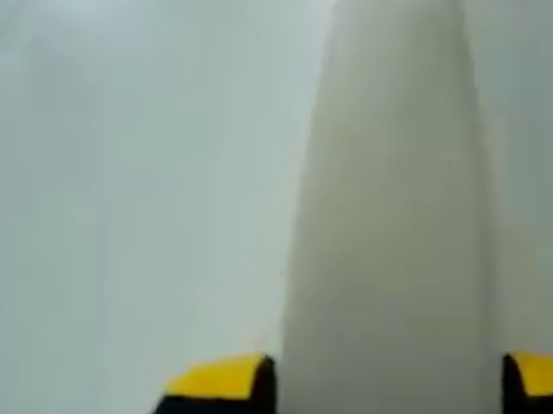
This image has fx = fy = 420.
### Is the spot at pixel (458, 381) further back in the scene than the spot at pixel (518, 109)?
no

### What's the camera depth reading for the spot at pixel (401, 14)? Measure in centimeters.
12.9 centimeters

### Depth comparison between the spot at pixel (423, 246) and the spot at pixel (54, 127): which is farther?
the spot at pixel (54, 127)

### Depth to the spot at pixel (54, 302), please. Measure in centimeters.
15.7 centimeters

### Not the pixel distance, the real one: how far is the spot at pixel (423, 246) from the spot at pixel (54, 127)? Measure in centimeters.
20.4 centimeters

### Determine the distance from the spot at pixel (54, 302) to the spot at pixel (401, 14). Measure in centimeters.
17.8 centimeters

